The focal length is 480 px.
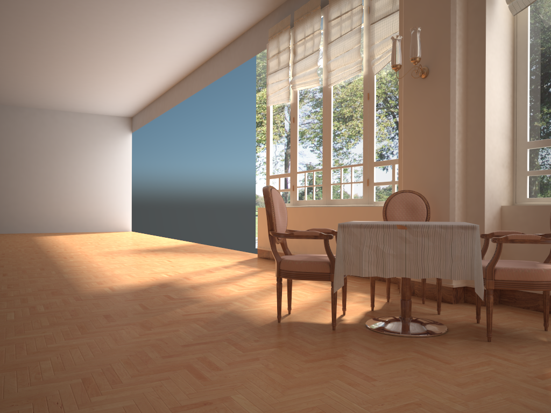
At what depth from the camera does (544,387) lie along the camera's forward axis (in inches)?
80.1

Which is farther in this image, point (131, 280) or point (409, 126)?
point (131, 280)

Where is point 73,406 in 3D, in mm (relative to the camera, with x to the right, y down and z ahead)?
(-771, 742, 1820)

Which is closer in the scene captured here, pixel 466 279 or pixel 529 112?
pixel 466 279

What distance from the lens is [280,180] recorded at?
7.34 m

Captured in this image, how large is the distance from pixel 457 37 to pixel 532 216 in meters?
1.55

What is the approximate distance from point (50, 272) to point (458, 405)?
17.0 feet

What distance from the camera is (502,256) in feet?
12.6

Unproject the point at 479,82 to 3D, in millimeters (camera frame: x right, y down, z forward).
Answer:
(1632, -1038, 3814)

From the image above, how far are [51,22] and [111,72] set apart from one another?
303cm

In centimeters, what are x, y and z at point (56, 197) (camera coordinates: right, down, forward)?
(-714, -50, 1558)

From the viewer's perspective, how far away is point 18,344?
2.65m

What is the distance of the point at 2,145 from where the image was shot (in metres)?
14.8

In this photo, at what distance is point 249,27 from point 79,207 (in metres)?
10.1

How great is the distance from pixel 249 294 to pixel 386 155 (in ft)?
7.39

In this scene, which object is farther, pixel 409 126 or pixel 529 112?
pixel 409 126

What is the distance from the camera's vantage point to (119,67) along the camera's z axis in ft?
35.6

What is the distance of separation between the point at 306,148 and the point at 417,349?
4438mm

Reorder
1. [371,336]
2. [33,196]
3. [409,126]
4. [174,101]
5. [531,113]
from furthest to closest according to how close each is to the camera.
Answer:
[33,196]
[174,101]
[409,126]
[531,113]
[371,336]

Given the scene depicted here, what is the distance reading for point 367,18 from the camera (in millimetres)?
5546

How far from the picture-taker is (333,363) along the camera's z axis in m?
2.35

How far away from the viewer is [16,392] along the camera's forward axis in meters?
1.96

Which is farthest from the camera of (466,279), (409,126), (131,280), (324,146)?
(324,146)
